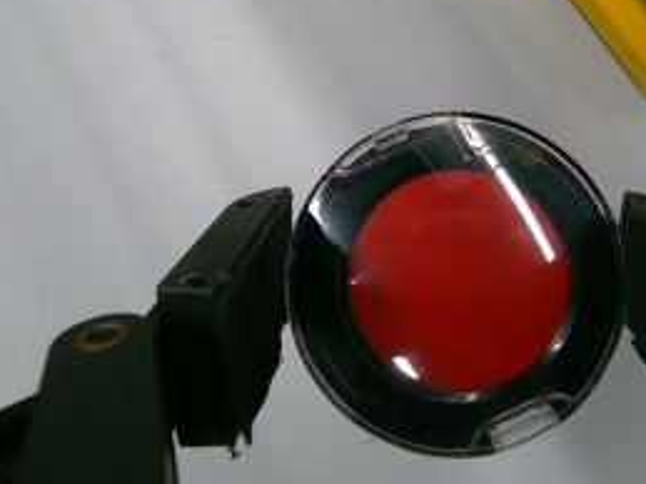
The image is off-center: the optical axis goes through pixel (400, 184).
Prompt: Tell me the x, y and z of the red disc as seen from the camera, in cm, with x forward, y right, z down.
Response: (8.2, 0.9, 1.6)

